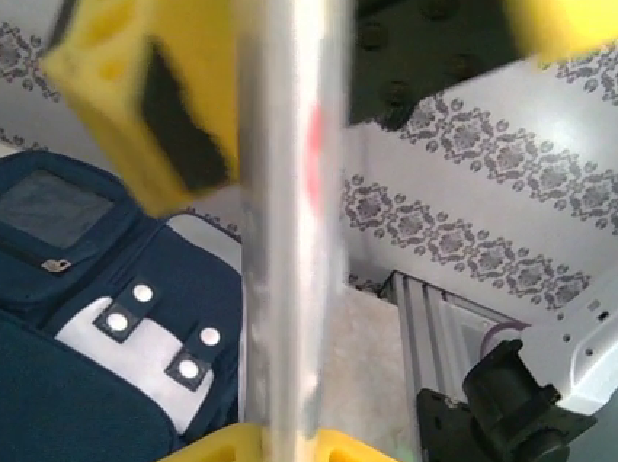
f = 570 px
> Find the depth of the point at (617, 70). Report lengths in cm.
63.0
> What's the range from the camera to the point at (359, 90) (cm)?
14.3
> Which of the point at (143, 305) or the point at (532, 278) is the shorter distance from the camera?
point at (143, 305)
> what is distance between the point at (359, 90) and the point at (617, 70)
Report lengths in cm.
59.6
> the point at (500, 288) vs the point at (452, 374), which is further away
point at (500, 288)
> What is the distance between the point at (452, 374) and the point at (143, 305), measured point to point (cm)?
38.1
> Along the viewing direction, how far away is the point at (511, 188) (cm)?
70.6
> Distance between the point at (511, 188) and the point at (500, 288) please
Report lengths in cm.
14.8
